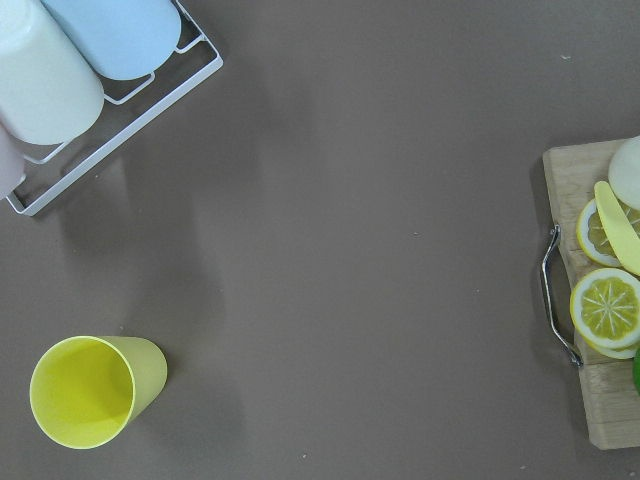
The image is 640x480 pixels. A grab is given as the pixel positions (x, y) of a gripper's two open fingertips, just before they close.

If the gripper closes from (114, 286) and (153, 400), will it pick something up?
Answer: No

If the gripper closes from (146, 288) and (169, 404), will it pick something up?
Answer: No

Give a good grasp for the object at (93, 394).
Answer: [[86, 325], [122, 443]]

